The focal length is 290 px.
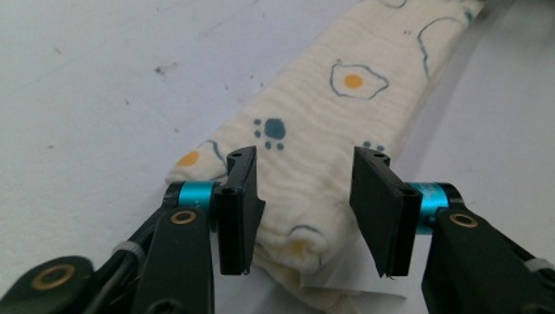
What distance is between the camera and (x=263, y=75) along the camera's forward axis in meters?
0.168

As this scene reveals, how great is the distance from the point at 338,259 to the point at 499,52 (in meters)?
0.210

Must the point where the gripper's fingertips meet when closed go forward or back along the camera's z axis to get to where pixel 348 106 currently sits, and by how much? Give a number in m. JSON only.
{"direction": "forward", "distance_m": 0.026}

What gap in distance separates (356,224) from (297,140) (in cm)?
4.1

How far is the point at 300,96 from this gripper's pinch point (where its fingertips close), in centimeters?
4.4

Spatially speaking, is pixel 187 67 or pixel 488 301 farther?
pixel 187 67

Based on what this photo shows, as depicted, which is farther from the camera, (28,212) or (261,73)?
(261,73)

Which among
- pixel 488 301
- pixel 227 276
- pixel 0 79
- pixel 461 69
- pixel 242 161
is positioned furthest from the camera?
pixel 461 69

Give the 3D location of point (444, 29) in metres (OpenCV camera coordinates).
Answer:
(0.111, -0.085, 0.188)

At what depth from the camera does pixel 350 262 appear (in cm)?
11.8

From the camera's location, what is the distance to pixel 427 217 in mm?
74

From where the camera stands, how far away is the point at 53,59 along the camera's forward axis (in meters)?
0.154

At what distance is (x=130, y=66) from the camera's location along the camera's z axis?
0.521 ft

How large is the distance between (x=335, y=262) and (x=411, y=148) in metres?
0.078

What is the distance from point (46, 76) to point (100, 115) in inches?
1.61

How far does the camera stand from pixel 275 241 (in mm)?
91

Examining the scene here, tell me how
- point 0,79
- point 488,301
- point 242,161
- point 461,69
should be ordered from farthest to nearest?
point 461,69 > point 0,79 > point 242,161 > point 488,301

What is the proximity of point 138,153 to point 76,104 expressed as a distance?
0.147 feet

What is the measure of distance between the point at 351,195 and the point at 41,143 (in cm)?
13.8

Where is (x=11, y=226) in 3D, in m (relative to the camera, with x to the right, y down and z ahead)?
(-0.102, 0.027, 0.108)

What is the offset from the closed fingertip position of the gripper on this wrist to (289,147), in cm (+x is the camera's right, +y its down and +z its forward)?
(-0.5, -1.1, 0.3)

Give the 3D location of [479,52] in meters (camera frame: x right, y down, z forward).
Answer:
(0.150, -0.077, 0.210)

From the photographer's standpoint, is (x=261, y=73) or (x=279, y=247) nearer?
(x=279, y=247)

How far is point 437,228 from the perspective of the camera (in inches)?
2.62

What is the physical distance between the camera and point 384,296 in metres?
0.113

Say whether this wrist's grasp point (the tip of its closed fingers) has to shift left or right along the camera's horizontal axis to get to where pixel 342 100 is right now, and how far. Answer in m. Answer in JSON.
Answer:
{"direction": "right", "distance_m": 0.023}

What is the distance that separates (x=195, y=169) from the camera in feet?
0.326
